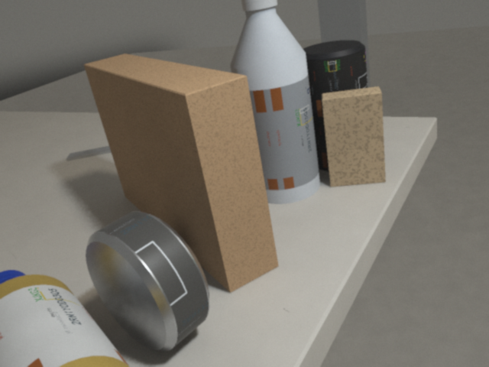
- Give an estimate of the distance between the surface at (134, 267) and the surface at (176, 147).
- About 97 mm.
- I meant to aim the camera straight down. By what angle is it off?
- About 65 degrees.
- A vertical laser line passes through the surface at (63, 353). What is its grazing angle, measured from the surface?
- About 77 degrees.
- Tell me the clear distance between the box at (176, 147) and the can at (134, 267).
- About 35 mm.
